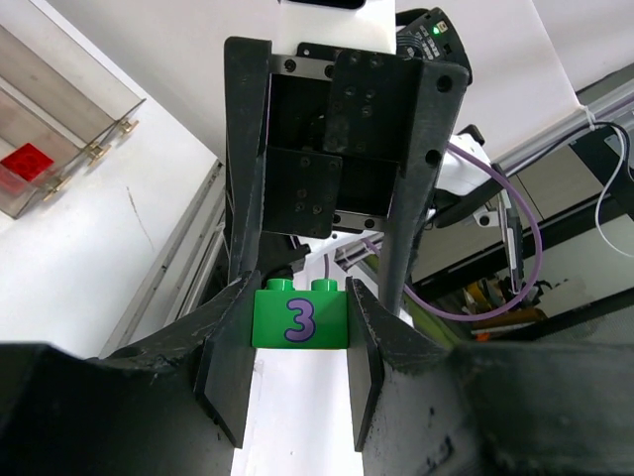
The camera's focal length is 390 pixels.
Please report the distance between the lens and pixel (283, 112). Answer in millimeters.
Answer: I'd say 187 mm.
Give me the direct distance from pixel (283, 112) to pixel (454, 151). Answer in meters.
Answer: Around 0.290 m, point to point.
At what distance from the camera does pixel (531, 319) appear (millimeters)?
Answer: The depth is 4162 mm.
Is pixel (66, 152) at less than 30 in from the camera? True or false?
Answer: true
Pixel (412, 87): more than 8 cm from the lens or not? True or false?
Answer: true
